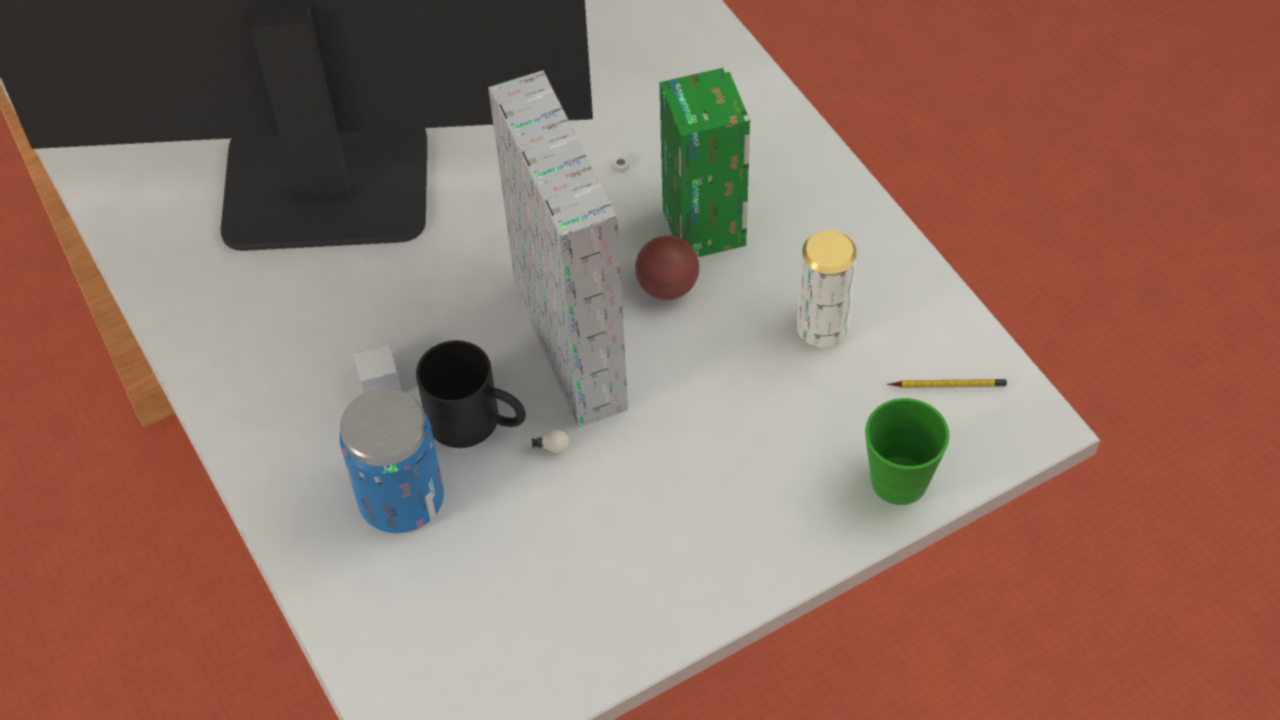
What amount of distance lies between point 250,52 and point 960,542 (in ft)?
4.104

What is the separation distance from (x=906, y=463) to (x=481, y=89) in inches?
22.77

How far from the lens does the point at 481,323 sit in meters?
2.002

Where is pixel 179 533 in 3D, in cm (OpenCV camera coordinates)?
(-64.8, 24.4, 271.7)

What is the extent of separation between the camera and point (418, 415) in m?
1.775

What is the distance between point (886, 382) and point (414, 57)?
57.8 cm

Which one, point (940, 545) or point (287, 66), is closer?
point (287, 66)

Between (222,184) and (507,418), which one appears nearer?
(507,418)

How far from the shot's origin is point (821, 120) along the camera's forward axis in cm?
214.8

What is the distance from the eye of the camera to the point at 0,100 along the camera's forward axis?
2.239 metres

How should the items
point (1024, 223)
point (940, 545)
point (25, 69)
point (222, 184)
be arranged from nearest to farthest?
point (25, 69), point (222, 184), point (940, 545), point (1024, 223)

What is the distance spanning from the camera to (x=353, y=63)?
1.950m

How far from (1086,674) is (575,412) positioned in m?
0.991

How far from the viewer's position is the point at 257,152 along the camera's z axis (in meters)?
2.129

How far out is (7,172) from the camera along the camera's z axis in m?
3.104

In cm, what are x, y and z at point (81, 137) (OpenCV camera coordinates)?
(-58.5, -23.3, 202.2)

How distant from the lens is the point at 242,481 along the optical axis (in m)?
1.901
